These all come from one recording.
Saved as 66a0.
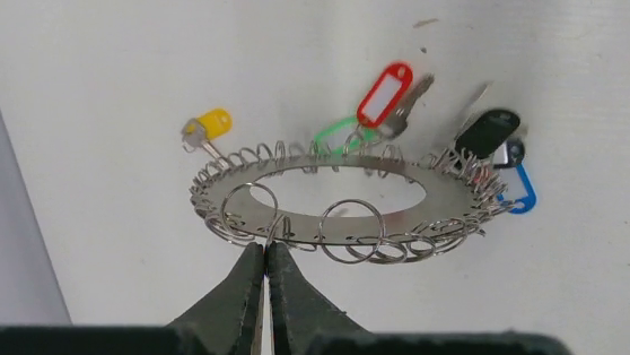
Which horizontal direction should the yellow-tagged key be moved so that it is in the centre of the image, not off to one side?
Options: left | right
right
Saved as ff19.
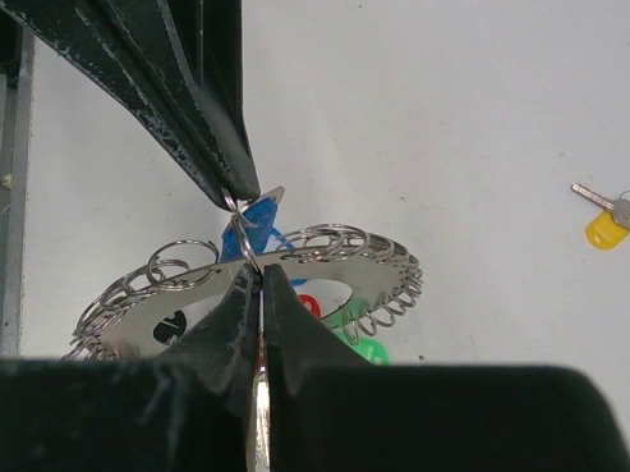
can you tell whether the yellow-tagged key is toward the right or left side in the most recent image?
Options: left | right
right
